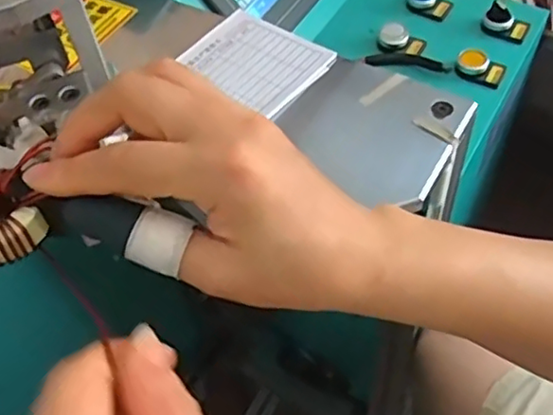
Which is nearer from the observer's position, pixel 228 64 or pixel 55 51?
pixel 55 51

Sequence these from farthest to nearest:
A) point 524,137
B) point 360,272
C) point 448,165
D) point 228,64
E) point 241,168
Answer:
point 524,137 → point 228,64 → point 448,165 → point 360,272 → point 241,168

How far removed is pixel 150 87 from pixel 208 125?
26 mm

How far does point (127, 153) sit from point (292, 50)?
0.278 metres

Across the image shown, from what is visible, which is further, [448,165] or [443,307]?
[448,165]

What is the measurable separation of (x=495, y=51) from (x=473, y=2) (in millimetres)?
76

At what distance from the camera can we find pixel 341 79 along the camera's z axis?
1.604 feet

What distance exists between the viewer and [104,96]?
0.780 feet

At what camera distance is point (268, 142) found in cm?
24.0

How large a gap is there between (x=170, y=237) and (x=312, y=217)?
0.055 m

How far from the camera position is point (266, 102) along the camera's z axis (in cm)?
45.3

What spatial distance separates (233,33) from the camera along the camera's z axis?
1.635 feet

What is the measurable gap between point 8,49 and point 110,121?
0.133m

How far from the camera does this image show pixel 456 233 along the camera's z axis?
0.966ft

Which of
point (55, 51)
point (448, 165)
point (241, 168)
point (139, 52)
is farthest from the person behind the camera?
point (139, 52)

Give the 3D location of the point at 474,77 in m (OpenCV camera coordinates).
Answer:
(0.185, -0.121, 0.586)

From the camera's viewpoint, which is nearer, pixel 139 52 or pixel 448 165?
pixel 448 165

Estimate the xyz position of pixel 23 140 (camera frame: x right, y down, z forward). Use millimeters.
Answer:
(-125, -33, 315)

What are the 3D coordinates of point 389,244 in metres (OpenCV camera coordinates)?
(0.048, 0.016, 0.268)

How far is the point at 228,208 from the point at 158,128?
0.041 m

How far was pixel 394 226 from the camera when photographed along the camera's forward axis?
278mm

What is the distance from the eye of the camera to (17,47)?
336 mm

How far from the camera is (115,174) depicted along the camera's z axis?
230mm
